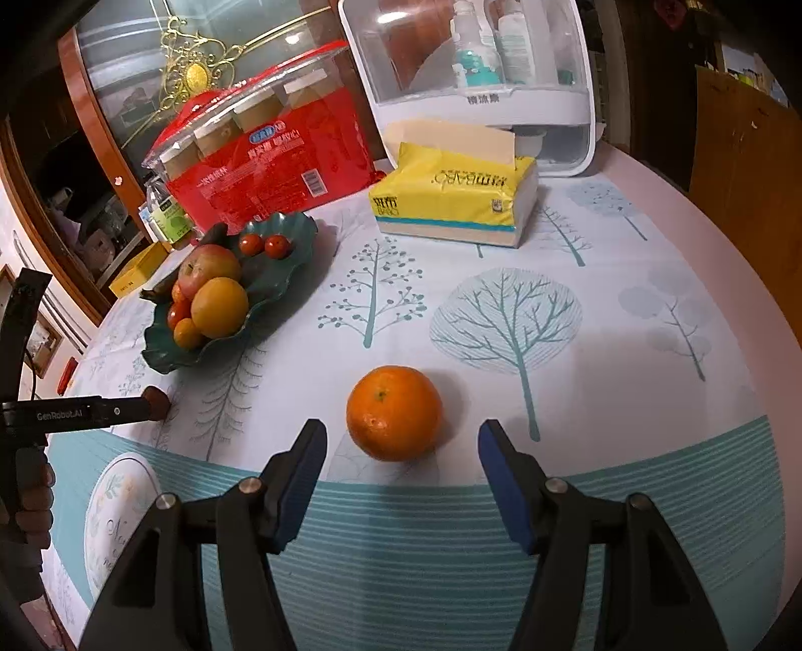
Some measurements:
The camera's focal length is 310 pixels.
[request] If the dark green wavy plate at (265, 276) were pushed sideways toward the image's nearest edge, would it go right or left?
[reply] Left.
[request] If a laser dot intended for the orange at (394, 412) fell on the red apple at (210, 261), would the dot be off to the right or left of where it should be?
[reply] Left.
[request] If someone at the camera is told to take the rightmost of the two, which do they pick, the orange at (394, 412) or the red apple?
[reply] The orange.
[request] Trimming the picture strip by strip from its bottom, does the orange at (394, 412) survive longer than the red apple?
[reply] No.
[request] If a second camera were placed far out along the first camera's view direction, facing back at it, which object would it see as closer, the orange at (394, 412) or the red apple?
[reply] The red apple.
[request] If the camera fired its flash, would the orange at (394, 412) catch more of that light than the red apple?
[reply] Yes.
